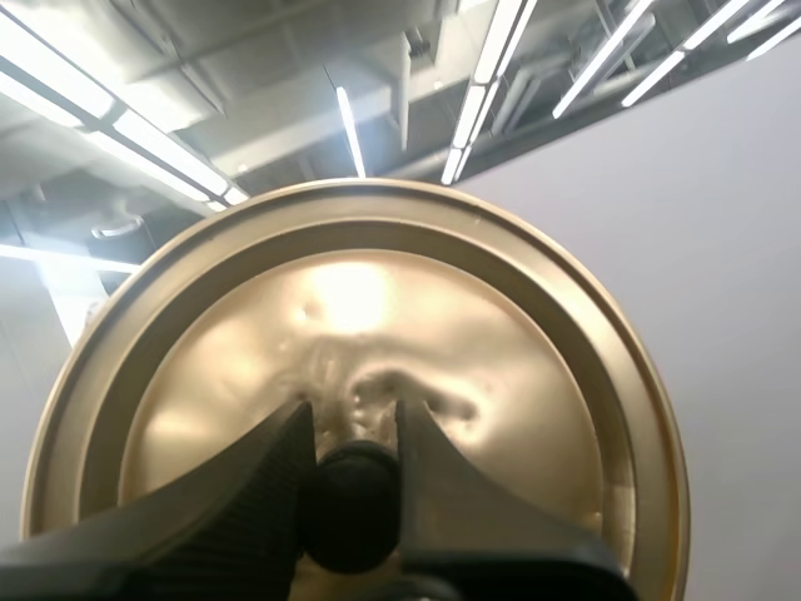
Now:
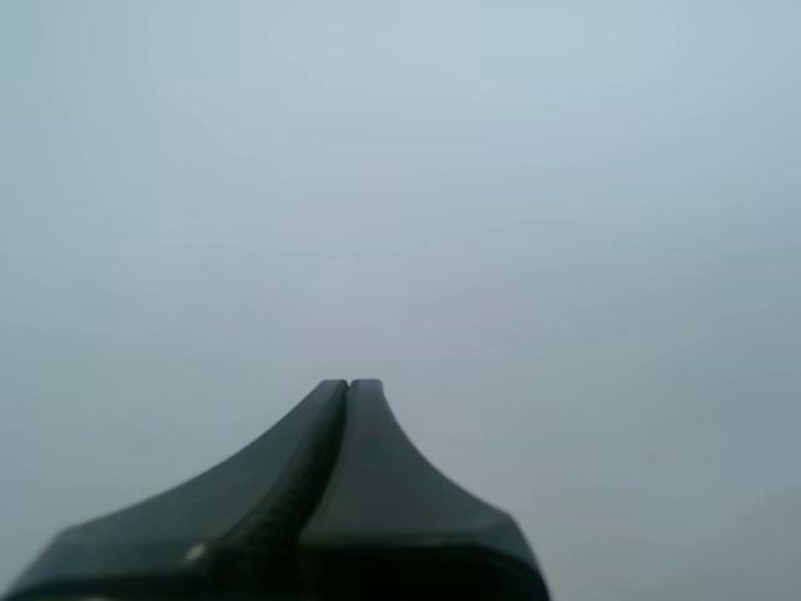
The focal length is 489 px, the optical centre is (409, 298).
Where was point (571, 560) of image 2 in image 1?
out of view
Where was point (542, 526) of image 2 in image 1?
out of view
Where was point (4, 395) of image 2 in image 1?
out of view
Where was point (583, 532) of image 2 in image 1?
out of view
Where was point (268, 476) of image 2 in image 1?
on the gripper
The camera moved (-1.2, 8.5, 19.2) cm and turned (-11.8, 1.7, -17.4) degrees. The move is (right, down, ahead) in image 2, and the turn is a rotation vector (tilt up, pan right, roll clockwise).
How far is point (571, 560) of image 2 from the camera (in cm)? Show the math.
Match in image 1: out of view, so can't triangulate
Estimated depth: about 39.4 cm
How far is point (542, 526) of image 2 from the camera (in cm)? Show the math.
Match in image 1: out of view, so can't triangulate
Estimated depth: about 38.6 cm
